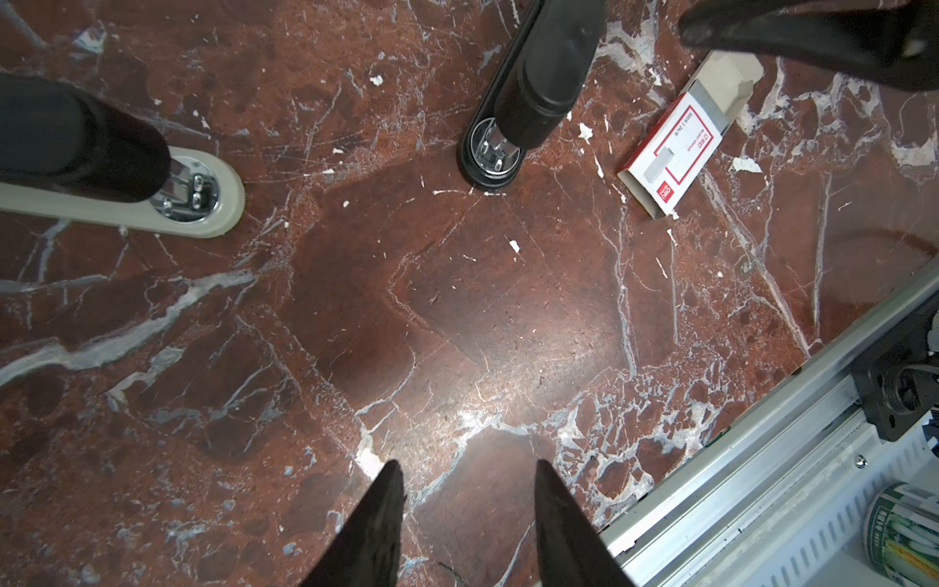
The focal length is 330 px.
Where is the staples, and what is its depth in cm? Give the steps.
Position in the image: (676, 148)
Edge pixels: (667, 109), (718, 146)
Apparent size = √((718 - 667)² + (146 - 109)²) = 63 px
Physical size ≈ 4.3 cm
Depth = focal length × physical size / apparent size = 330 × 4.3 / 63 = 22.5 cm
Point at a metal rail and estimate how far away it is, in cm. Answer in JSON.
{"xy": [762, 432], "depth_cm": 24.4}
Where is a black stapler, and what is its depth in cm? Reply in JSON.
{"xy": [533, 86], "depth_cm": 12.4}
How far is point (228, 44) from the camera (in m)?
0.161
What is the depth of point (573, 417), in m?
0.209
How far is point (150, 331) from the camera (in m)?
0.155
